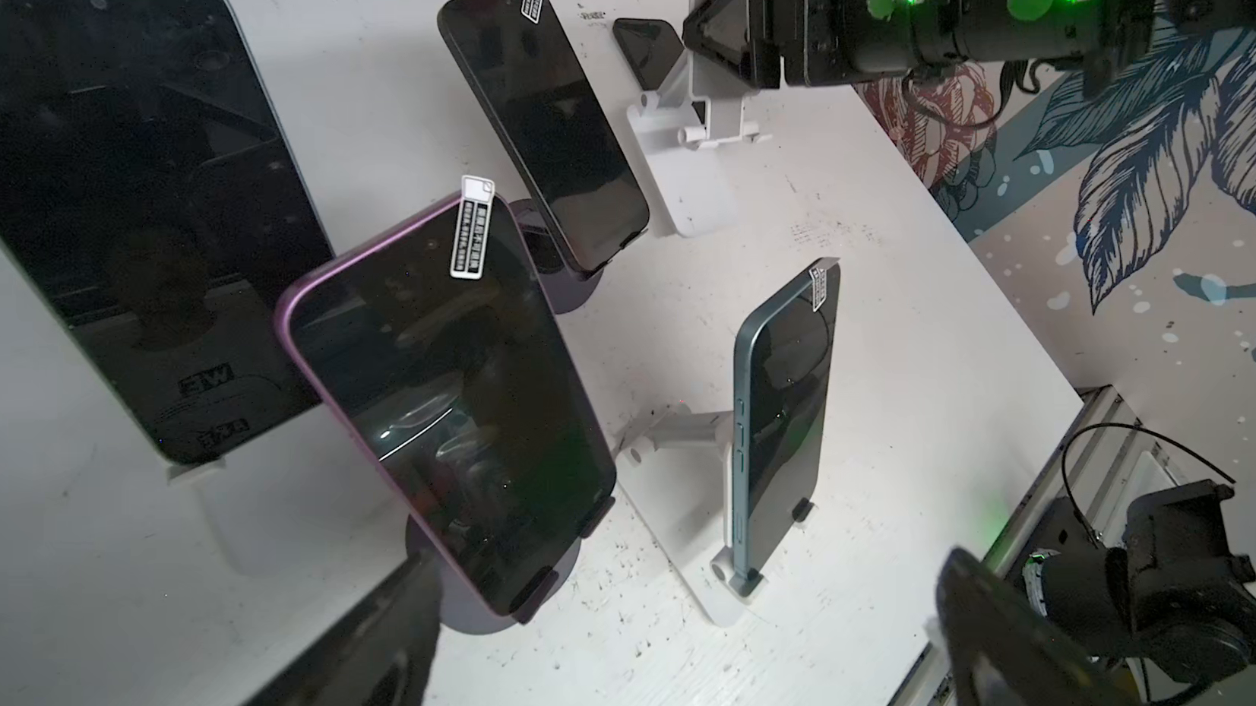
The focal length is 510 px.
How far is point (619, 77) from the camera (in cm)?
47.9
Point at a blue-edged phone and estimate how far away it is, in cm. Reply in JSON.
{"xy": [788, 334], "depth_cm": 20.5}
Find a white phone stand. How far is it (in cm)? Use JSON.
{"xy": [651, 473], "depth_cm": 31.5}
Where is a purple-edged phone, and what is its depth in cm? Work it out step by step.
Position in the image: (433, 359)
Edge pixels: (380, 468), (571, 361)
Span in the image = sqrt((571 - 380)^2 + (468 - 361)^2) = 219 px
Real span ≈ 7.0 cm
Depth = focal length * real span / span in the image = 510 * 7.0 / 219 = 16.3 cm
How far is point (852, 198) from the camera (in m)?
0.552
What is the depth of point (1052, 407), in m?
0.536
